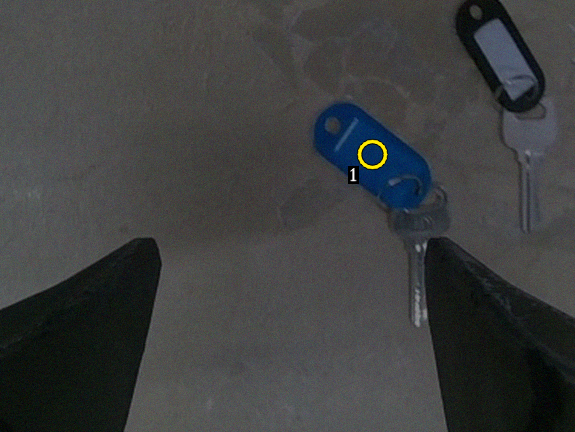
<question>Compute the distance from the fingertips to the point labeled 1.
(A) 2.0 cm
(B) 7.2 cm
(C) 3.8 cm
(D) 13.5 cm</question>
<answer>(B)</answer>
